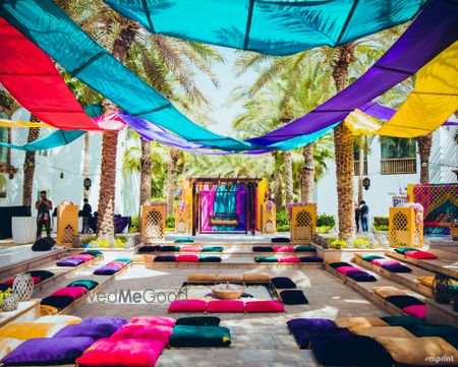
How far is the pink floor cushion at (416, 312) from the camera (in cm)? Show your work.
Opposite edges: (402, 309), (427, 313)
True size ≈ 40.3 cm
Apparent size = sqrt((427 - 402)^2 + (313 - 309)^2) = 25 px
Focal length ≈ 390 px
Depth = focal length * true size / apparent size = 390 * 40.3 / 25 = 628.7 cm
